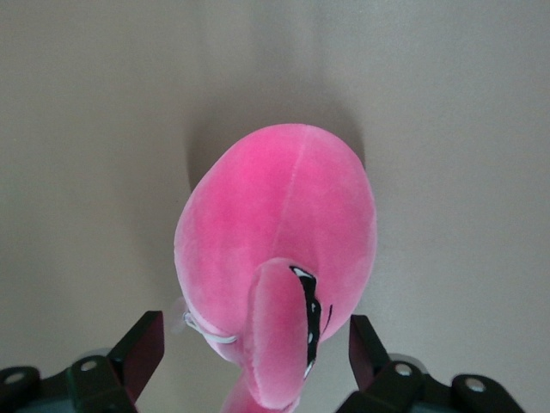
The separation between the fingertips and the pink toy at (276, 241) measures 4.8 cm.
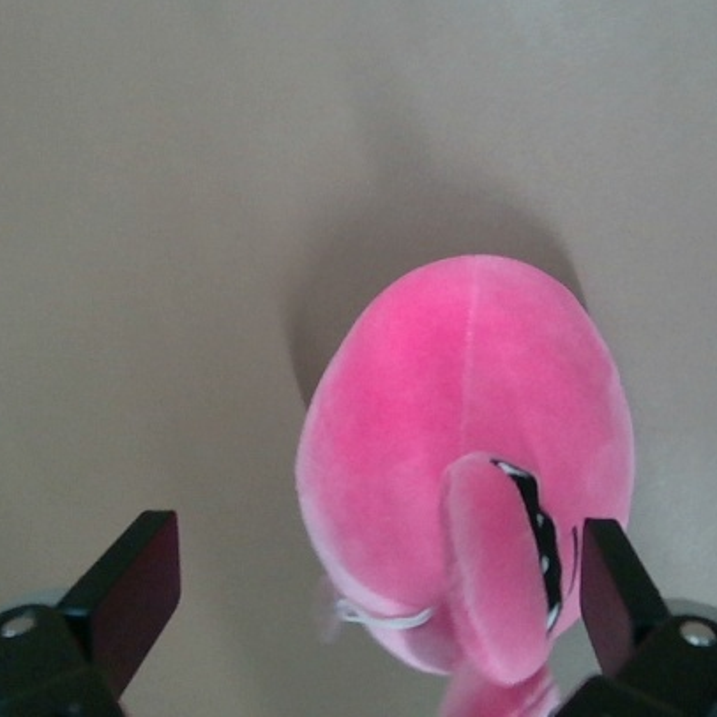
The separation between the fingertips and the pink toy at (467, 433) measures 7.2 cm.
